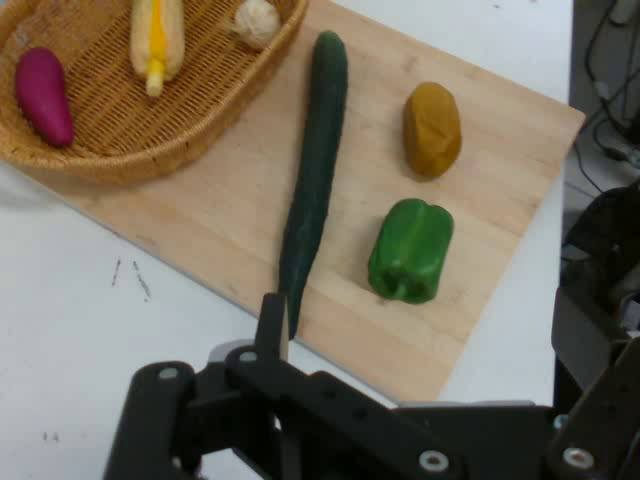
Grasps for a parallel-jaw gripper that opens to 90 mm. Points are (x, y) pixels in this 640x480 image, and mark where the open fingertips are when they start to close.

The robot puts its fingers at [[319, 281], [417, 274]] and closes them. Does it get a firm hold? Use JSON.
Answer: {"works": false, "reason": "finger_hits_object"}

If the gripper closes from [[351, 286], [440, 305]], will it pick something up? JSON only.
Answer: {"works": false, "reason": "slips"}

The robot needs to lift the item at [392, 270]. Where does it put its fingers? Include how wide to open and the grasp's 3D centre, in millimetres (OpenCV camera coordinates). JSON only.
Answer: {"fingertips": [[365, 238], [454, 265]], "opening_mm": 83, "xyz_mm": [79, 11, 541]}

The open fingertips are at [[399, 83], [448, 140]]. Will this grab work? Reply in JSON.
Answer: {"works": false, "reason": "finger_hits_object"}

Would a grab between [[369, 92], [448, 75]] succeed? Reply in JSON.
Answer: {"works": false, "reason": "misses"}

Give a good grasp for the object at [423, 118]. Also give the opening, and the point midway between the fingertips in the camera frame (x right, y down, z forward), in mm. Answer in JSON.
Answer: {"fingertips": [[393, 135], [465, 134]], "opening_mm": 71, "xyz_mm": [108, -103, 599]}

